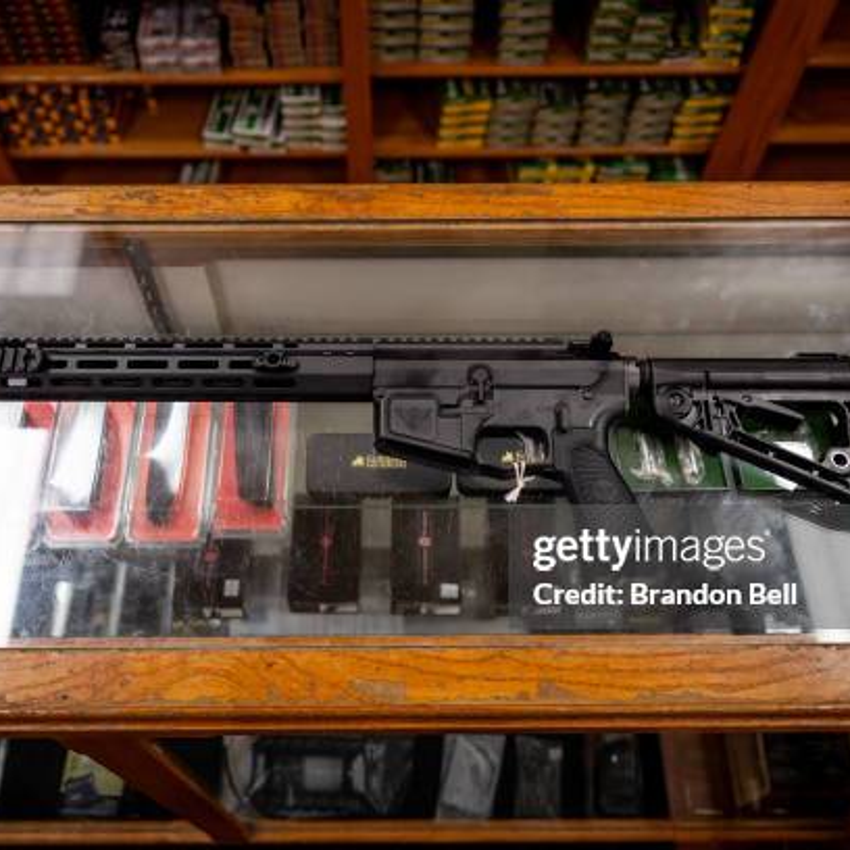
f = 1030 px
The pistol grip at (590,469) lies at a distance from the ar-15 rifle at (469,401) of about 12.3 cm.
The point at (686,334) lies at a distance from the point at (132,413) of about 54.0 cm.
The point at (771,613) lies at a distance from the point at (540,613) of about 17.6 cm.
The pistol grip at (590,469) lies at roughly 87.7 cm from the camera.
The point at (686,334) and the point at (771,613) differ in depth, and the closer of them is the point at (771,613).
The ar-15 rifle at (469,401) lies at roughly 91.7 cm from the camera.
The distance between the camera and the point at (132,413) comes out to 96.1 cm.
